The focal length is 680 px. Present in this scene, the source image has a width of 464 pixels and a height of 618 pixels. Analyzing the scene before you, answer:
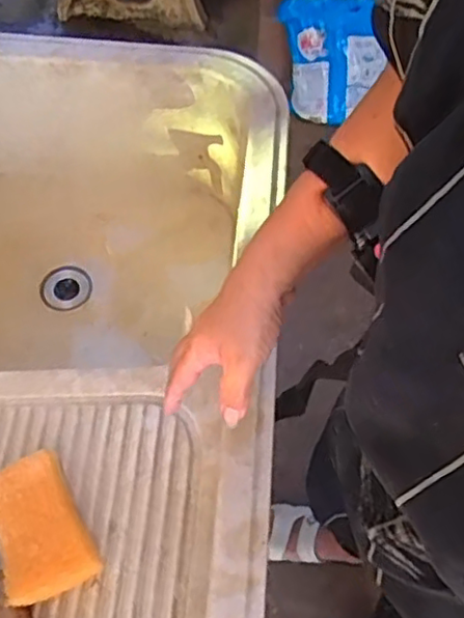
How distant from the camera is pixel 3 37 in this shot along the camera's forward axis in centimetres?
81.0

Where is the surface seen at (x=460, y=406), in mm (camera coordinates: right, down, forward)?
(99, 43, 294)

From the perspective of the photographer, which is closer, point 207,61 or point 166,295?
point 207,61

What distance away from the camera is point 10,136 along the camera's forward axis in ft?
2.98

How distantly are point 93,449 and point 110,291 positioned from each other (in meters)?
0.32

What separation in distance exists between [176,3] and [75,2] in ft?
0.97

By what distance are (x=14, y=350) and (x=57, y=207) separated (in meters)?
0.23

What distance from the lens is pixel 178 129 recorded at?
0.88 meters

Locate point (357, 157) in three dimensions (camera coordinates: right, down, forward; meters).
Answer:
(0.085, -0.103, 0.459)

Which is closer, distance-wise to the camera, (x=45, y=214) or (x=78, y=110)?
(x=78, y=110)

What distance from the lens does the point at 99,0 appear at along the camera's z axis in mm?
1947

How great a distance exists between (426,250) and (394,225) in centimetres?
2.1

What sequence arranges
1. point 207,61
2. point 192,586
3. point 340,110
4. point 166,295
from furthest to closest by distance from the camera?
point 340,110 > point 166,295 > point 207,61 > point 192,586

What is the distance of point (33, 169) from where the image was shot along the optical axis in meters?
0.95

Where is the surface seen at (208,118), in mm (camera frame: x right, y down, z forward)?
(-30, -239, 855)

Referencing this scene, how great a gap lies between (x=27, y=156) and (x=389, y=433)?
0.76 meters

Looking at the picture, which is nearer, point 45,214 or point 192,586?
point 192,586

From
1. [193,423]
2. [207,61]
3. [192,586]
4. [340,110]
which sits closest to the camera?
[192,586]

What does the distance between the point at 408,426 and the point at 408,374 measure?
0.03 meters

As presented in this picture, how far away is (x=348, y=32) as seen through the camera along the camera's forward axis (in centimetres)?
159.2

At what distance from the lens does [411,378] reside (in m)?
0.30

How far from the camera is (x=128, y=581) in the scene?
1.820ft

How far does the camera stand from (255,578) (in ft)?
1.73
